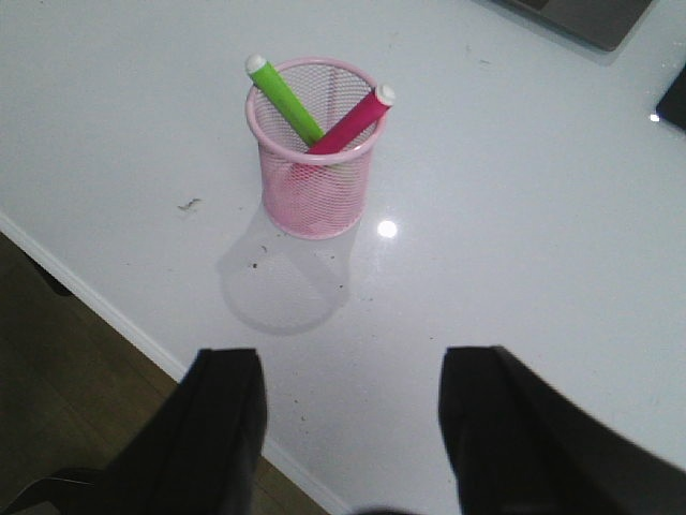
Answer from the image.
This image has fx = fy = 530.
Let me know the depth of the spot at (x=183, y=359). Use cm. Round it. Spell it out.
Thirty-five centimetres
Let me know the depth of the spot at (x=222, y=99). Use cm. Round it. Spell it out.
Forty-seven centimetres
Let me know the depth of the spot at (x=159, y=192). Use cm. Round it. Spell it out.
Forty-one centimetres
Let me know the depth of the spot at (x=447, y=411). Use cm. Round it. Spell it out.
Eleven centimetres
